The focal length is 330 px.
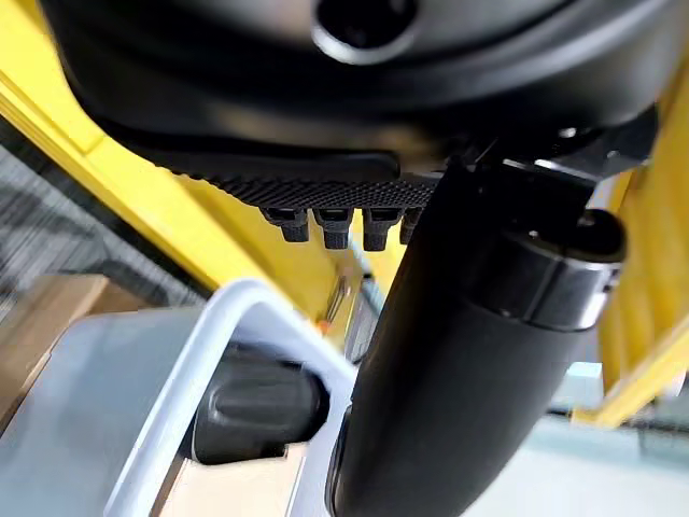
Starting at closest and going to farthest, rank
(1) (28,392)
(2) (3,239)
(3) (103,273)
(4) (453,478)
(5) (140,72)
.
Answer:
(5) (140,72), (4) (453,478), (1) (28,392), (2) (3,239), (3) (103,273)

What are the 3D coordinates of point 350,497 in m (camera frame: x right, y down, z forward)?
(-0.003, 0.058, 0.085)

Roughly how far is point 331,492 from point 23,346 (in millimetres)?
562

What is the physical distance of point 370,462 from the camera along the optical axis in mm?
77

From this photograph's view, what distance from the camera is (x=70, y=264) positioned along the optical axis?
57.7 centimetres

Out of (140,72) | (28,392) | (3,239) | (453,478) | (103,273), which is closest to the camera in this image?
(140,72)

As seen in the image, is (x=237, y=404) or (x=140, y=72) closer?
(x=140, y=72)

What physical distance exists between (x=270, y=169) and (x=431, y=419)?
0.060 m

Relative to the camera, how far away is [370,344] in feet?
0.255

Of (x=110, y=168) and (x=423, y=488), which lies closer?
(x=423, y=488)

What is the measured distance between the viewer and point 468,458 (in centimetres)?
6.9

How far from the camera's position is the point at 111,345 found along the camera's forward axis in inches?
13.79

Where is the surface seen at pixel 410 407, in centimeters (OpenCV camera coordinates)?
(1.0, 2.8, 6.6)

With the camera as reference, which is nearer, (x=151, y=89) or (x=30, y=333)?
(x=151, y=89)

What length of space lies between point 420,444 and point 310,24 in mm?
76

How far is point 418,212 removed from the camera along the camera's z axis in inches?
4.65

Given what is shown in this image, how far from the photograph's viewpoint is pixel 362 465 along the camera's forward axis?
0.260ft

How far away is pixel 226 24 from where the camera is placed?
42 mm

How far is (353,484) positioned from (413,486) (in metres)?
0.017

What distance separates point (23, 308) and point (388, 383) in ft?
2.216

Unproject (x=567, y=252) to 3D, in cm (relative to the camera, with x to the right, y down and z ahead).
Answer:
(3.3, -0.3, 5.2)

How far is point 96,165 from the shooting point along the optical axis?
16.74 inches
